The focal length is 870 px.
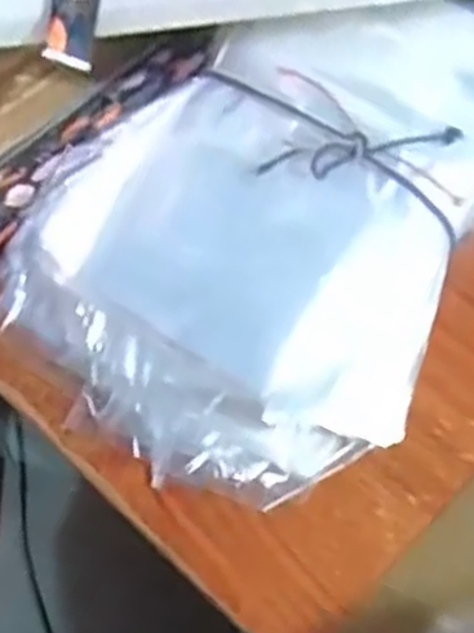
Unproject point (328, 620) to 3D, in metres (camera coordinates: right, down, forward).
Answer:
(0.050, 0.165, 0.453)

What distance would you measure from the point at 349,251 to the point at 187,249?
0.095 meters

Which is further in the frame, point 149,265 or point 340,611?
point 149,265

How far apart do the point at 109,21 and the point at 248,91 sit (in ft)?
0.311

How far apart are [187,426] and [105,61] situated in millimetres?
291

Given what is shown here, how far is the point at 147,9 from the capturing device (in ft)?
1.731

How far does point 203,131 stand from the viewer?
1.803 feet

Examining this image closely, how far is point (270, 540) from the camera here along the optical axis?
1.584 feet

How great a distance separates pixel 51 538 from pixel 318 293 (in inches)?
24.63

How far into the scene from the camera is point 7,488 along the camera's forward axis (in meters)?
1.027

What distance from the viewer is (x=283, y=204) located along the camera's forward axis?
1.723ft

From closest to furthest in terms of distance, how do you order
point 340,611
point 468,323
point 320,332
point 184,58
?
point 340,611 < point 320,332 < point 468,323 < point 184,58

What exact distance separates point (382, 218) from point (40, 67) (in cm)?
25.2

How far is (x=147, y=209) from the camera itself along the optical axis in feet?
1.723

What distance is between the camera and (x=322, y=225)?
20.59 inches

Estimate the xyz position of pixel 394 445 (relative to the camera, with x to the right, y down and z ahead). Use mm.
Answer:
(94, 76, 506)

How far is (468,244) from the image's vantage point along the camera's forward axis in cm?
57.4

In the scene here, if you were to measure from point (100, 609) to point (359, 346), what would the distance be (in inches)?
23.45

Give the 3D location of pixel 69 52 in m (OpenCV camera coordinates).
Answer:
(-0.090, -0.140, 0.498)

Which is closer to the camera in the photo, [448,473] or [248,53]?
[448,473]

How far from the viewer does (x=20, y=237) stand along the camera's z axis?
1.822ft

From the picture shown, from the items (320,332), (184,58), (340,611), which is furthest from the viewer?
(184,58)

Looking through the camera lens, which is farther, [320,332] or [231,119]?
[231,119]
